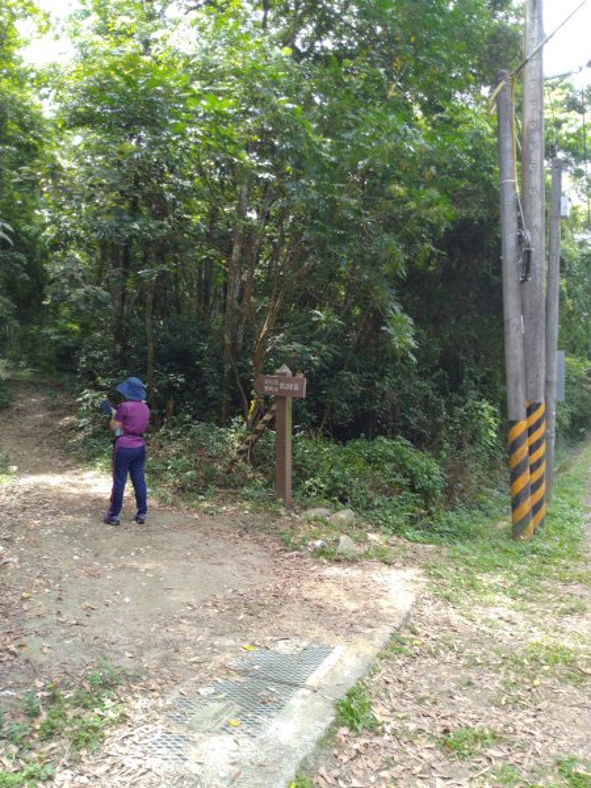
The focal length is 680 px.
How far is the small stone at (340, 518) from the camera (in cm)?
882.8
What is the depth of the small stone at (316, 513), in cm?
889.8
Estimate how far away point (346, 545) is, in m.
7.691
